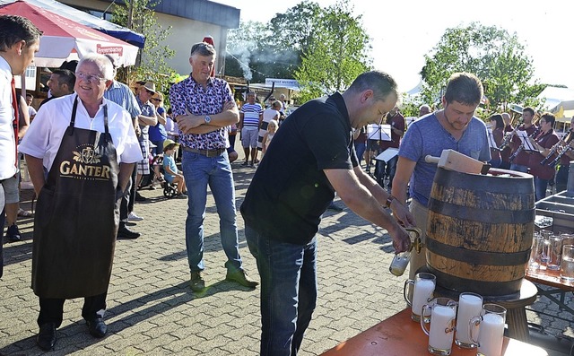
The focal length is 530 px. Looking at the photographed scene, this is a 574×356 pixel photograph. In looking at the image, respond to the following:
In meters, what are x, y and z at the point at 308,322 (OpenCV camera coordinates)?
(0.12, 0.84, 3.12)

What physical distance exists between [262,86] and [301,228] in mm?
36794

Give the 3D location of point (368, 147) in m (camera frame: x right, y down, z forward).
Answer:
(2.27, -0.85, 14.96)

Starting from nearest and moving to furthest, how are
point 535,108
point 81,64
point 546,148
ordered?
1. point 81,64
2. point 546,148
3. point 535,108

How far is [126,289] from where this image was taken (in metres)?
4.72

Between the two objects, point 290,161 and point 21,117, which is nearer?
point 290,161

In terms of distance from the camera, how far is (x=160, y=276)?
16.7ft

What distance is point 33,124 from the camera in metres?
3.31

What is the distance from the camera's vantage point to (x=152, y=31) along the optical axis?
57.8ft

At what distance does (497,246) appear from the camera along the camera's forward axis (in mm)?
2283

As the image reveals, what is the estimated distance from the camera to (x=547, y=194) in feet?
44.1

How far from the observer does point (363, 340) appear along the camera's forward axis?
6.93 ft

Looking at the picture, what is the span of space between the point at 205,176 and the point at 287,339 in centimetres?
222

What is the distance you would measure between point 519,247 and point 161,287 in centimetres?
335

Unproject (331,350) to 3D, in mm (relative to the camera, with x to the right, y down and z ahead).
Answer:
(170, 659, 2047)

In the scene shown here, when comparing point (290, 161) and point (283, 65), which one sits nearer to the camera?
point (290, 161)

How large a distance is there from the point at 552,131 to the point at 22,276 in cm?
926

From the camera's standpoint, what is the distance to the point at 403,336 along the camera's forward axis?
2191 millimetres

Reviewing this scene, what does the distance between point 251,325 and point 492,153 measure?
8.87m

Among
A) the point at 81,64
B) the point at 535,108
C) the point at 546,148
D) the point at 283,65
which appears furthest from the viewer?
the point at 283,65

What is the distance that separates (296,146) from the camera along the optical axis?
2559 mm

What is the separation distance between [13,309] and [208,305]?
1.48 m

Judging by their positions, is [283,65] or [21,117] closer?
[21,117]
